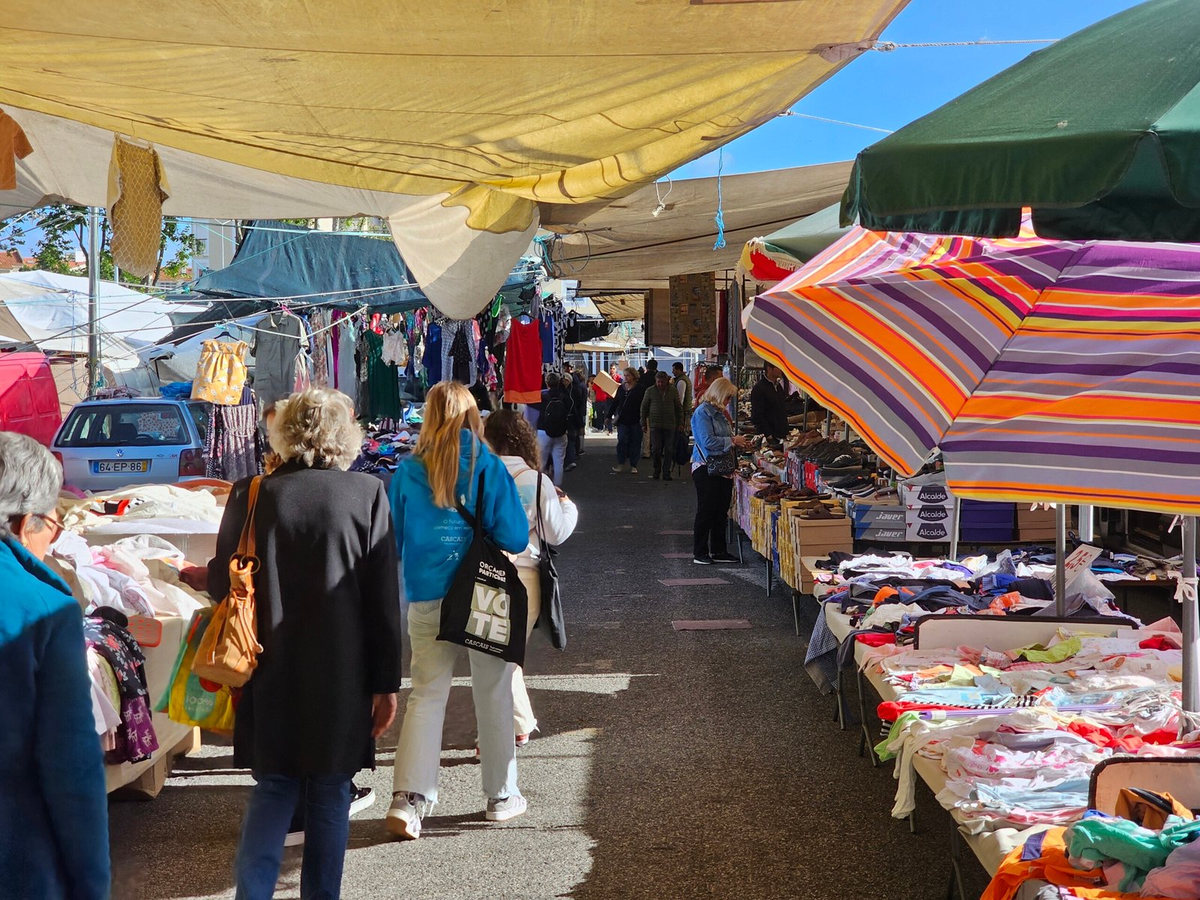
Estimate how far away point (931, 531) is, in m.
9.367
